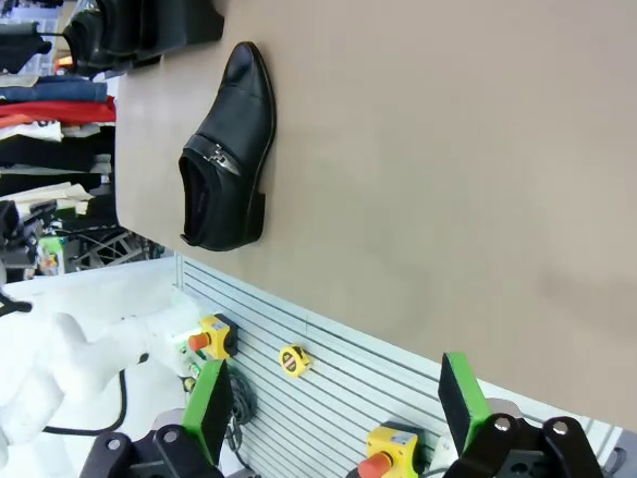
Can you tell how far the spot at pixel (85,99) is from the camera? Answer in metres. approximately 1.48 m
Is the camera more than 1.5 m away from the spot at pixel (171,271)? yes
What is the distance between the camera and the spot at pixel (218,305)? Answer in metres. approximately 0.91 m
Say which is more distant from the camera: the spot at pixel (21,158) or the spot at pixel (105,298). the spot at pixel (105,298)
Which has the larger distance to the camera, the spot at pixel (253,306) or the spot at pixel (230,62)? the spot at pixel (253,306)
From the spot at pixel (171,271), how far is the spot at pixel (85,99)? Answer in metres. approximately 1.06 m
